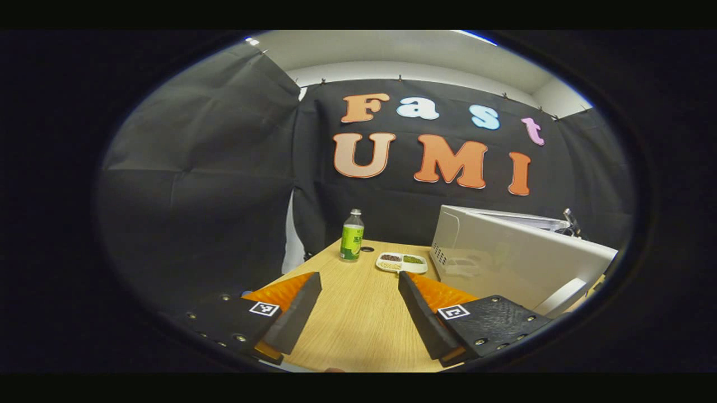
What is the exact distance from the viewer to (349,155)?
936 mm

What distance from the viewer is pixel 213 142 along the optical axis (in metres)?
0.484

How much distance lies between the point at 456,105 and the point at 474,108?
0.114 m

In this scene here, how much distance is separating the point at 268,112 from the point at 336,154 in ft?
1.601

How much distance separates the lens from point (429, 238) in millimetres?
888

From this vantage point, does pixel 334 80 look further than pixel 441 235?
Yes

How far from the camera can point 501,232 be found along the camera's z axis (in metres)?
0.222

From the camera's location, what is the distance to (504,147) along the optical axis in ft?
2.298

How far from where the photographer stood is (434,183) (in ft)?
2.740

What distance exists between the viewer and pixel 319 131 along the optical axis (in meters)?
1.035

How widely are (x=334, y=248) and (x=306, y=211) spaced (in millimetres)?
481

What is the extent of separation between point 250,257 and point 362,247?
0.568 metres

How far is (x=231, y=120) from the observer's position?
54.6 centimetres

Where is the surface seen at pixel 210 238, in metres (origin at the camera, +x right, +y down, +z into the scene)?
(-0.592, 0.154, 0.521)

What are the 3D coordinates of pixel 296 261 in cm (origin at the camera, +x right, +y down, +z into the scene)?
(-42.1, 43.9, 110.7)

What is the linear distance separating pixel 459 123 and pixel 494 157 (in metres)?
0.284

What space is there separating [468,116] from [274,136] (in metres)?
1.093

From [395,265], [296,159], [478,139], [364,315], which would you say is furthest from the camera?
[296,159]

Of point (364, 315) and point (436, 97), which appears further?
point (436, 97)

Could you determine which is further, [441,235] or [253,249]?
[253,249]

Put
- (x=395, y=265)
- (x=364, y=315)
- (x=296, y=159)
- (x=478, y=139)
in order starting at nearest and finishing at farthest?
(x=364, y=315)
(x=395, y=265)
(x=478, y=139)
(x=296, y=159)

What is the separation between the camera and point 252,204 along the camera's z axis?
0.741m

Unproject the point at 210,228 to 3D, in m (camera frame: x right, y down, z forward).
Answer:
(-0.585, 0.107, 0.522)
